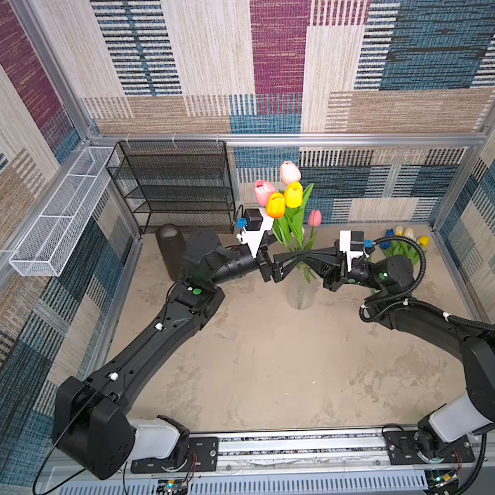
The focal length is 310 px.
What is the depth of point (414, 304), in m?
0.63
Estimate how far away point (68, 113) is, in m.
0.87
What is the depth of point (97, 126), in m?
0.94
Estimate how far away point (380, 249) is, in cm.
116.5
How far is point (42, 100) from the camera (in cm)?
78.1
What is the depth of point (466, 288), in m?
1.11
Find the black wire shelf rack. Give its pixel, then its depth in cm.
(185, 185), 113.0 cm
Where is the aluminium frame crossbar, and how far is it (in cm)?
(474, 139), 99.2 cm
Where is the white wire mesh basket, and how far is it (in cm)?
(43, 248), 71.4 cm
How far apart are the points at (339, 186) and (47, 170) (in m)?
0.89
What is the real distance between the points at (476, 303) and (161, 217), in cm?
117.5
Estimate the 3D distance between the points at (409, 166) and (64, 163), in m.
1.08
